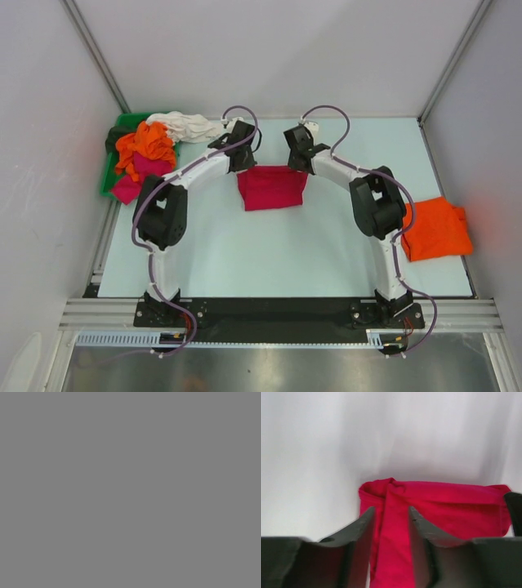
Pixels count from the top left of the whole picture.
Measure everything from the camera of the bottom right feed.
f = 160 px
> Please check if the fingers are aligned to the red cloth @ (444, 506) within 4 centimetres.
No.
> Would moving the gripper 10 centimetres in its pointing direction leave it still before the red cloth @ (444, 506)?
No.
